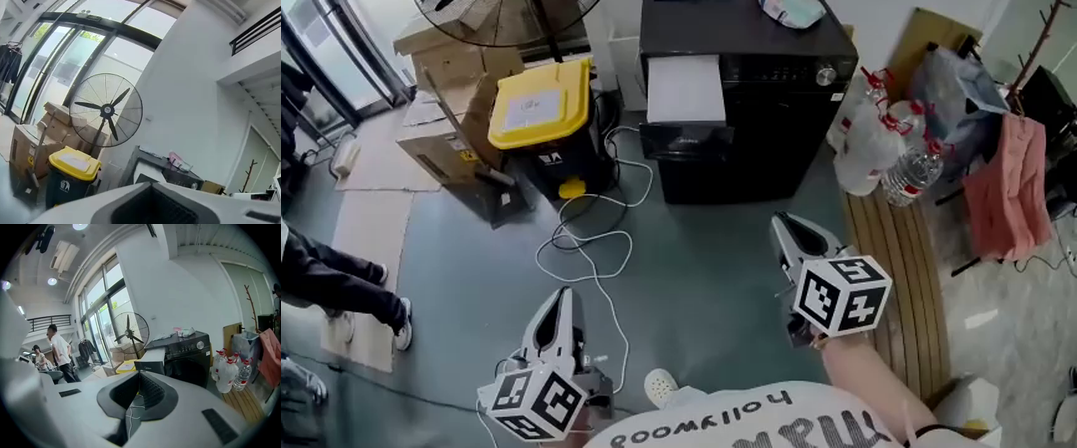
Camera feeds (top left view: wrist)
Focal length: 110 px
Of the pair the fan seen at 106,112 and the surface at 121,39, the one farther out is the surface at 121,39.
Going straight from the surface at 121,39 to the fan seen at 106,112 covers 1.77 m.
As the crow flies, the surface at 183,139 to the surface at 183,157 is 0.27 m.
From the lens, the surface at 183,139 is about 1.45 m away.
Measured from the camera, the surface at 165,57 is 1.62 m away.
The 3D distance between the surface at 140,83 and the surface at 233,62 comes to 1.61 m.
